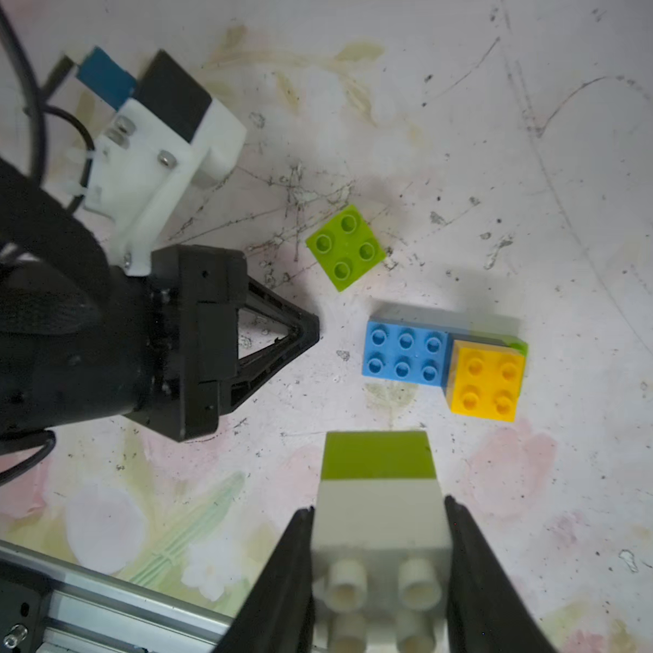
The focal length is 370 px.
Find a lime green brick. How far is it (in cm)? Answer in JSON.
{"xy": [374, 456], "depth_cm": 10.4}
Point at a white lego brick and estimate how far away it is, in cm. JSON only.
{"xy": [380, 514], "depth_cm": 8.7}
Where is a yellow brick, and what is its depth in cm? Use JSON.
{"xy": [487, 382], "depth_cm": 17.8}
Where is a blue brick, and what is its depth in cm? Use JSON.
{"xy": [404, 354], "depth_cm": 21.9}
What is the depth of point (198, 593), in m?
0.267
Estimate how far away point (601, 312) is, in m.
0.230
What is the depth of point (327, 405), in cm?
24.4
